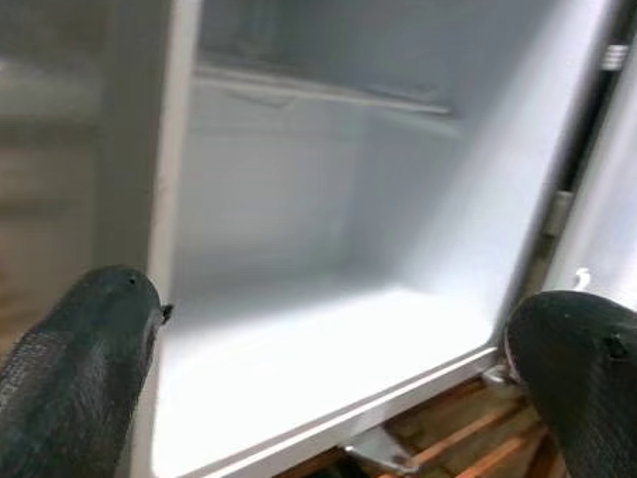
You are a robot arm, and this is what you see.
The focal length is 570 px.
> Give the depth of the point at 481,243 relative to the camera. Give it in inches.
20.2 inches
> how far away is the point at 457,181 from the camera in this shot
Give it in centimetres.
52.1 centimetres
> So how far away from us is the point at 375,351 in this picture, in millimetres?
481 millimetres
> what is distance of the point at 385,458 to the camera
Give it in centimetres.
39.7 centimetres
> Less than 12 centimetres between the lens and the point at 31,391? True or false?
true
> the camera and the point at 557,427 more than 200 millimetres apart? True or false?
false
